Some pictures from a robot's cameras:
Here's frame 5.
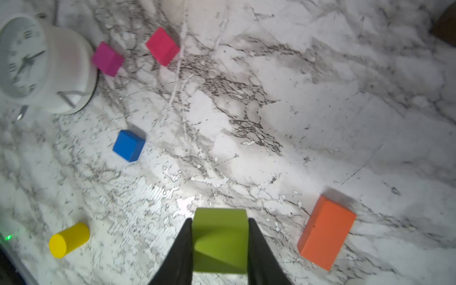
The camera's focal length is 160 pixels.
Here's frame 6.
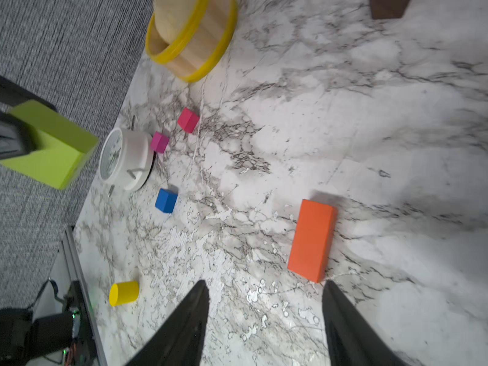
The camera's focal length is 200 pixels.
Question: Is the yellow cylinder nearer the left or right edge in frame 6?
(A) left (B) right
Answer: A

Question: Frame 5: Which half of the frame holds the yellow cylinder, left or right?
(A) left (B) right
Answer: A

